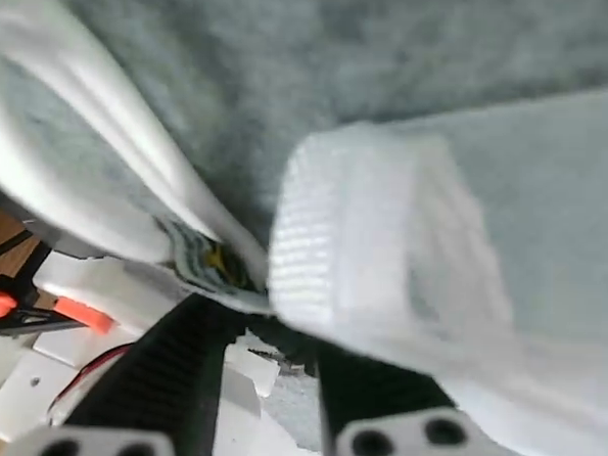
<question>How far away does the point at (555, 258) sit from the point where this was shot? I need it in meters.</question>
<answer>0.064 m</answer>
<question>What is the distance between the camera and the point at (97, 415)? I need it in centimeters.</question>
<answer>7.9 cm</answer>
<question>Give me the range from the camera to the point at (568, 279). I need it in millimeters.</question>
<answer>67 mm</answer>
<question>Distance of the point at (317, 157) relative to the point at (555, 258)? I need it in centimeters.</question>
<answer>3.5 cm</answer>
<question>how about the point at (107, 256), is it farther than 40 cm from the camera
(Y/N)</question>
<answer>N</answer>
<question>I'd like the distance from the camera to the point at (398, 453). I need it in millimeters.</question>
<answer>72 mm</answer>
